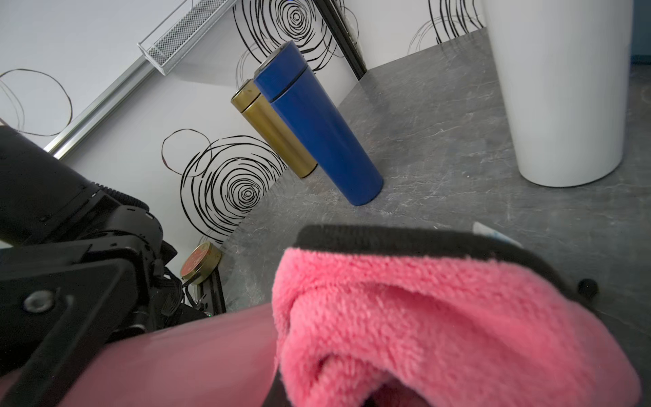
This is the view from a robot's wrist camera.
> What size is the lid @ [281, 68] along its longest edge, in m?
around 0.060 meters
